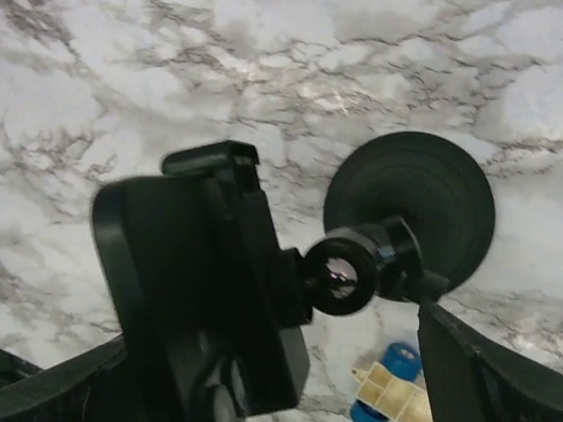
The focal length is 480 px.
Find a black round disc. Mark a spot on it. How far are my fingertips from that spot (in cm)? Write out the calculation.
Where the fingertips would meet: at (302, 313), depth ~ 14.9 cm
Black round disc: at (418, 177), depth ~ 30.1 cm
Ahead = object depth - fingertip depth = 30.1 - 14.9 = 15.2 cm
Right of the fingertips ~ 6.6 cm
Down from the fingertips ~ -6.5 cm
Straight-line distance = sqrt(ahead**2 + right**2 + down**2) = sqrt(15.2**2 + 6.6**2 + (-6.5)**2) = 17.8 cm
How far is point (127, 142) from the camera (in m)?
0.376
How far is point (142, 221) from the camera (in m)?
0.095
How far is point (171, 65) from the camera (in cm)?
35.3
